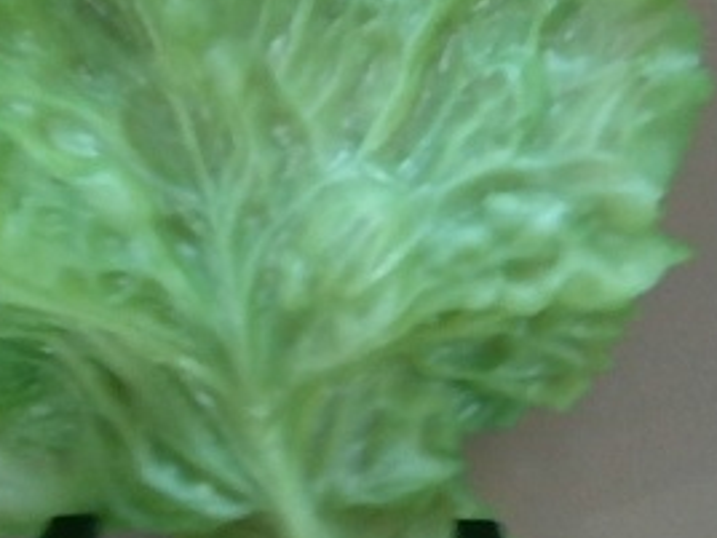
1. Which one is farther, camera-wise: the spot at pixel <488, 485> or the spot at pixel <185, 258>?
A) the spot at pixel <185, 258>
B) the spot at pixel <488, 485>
B)
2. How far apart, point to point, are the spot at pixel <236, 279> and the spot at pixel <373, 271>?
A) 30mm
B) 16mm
B)
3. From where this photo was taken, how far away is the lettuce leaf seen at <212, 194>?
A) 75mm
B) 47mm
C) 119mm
C)
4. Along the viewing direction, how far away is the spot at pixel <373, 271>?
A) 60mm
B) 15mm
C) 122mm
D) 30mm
C)
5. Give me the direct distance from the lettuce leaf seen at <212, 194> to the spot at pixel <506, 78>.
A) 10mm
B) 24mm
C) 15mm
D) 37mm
D)
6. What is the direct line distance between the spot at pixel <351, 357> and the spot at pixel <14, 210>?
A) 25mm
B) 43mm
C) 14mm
B)
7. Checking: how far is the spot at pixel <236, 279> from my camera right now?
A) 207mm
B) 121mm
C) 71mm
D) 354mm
B)
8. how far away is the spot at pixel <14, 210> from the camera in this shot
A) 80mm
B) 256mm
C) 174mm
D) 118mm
D)
